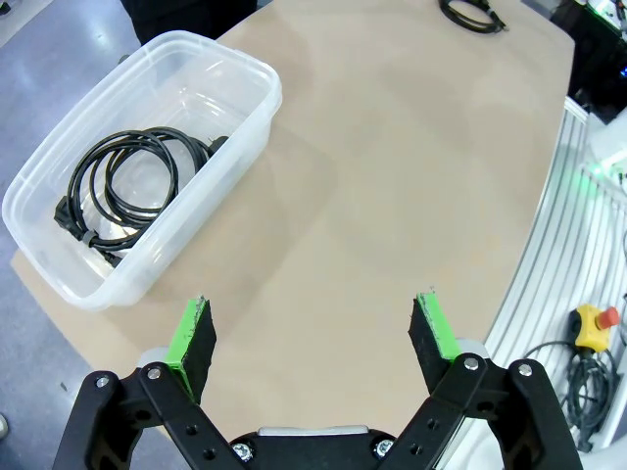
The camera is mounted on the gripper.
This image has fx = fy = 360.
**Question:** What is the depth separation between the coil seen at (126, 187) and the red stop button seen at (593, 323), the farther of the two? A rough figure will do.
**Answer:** ~8 cm

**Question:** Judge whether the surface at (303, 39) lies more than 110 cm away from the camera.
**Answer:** No

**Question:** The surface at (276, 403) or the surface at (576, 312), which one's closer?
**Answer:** The surface at (276, 403)

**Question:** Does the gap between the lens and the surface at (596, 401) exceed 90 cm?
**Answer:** No

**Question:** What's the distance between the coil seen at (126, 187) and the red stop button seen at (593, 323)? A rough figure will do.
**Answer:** ~81 cm

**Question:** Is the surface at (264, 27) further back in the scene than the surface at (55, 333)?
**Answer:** No

